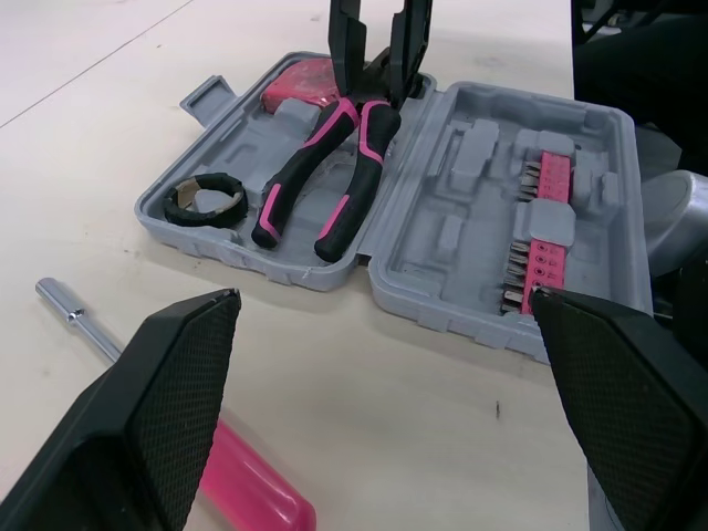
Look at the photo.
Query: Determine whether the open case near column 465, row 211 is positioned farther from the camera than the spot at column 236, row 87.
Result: no
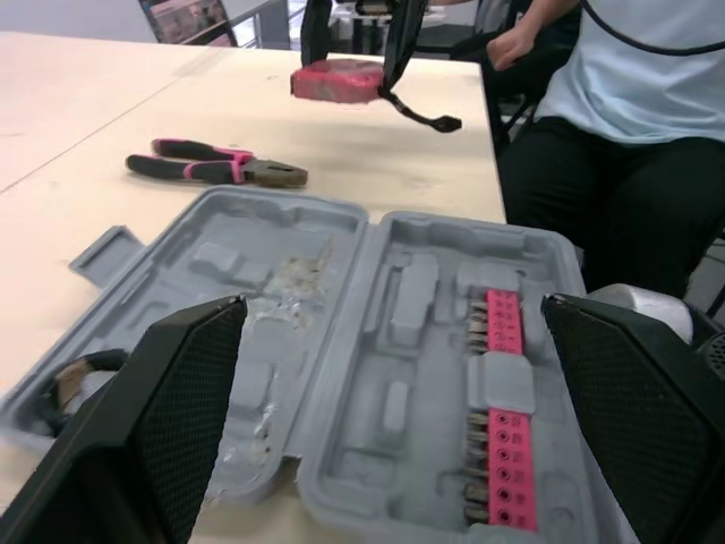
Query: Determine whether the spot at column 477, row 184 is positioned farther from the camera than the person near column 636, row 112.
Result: no
